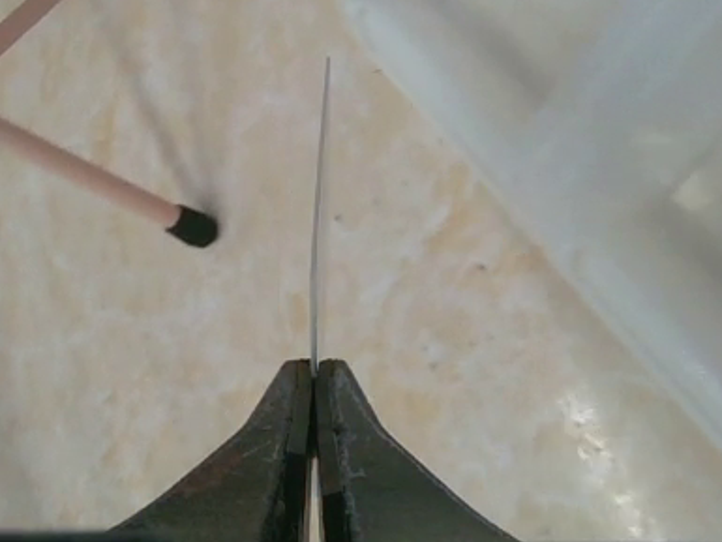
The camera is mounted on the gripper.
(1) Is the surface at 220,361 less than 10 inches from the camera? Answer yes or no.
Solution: no
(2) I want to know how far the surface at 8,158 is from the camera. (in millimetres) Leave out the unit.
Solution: 634
